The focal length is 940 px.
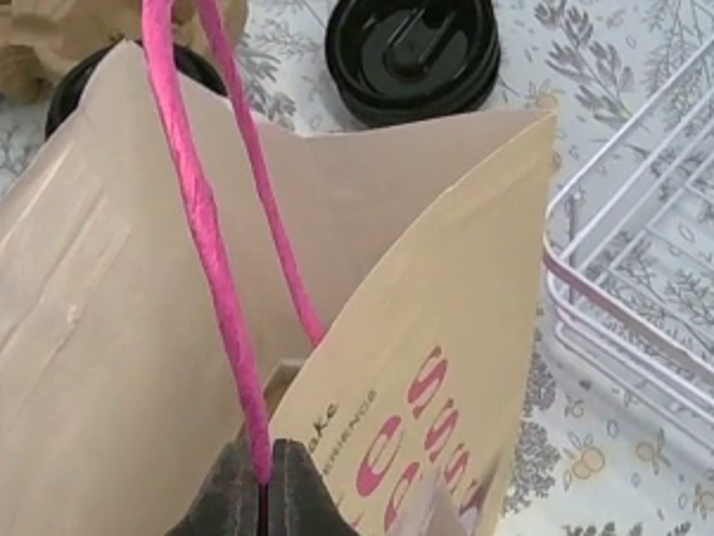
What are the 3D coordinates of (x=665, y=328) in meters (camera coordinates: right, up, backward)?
(0.149, -0.030, -0.466)

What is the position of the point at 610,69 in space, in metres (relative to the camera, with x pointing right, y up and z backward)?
(0.139, 0.109, -0.539)

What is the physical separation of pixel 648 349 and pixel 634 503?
77 millimetres

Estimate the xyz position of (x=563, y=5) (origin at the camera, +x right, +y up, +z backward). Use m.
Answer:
(0.118, 0.150, -0.562)

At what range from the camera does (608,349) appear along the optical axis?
18.24 inches

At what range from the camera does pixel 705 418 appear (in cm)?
44.3

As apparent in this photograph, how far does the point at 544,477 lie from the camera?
437mm

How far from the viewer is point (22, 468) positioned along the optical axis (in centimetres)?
15.9

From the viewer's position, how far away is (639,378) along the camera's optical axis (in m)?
0.456

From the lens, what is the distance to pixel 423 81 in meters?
0.507

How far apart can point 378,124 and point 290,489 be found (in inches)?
15.93

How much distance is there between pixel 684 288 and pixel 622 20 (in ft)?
0.558

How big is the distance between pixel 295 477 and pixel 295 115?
0.438 meters

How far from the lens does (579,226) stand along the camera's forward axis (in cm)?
49.7

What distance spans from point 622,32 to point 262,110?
0.208m

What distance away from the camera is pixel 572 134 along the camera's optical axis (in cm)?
52.2

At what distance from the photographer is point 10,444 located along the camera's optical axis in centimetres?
15.9
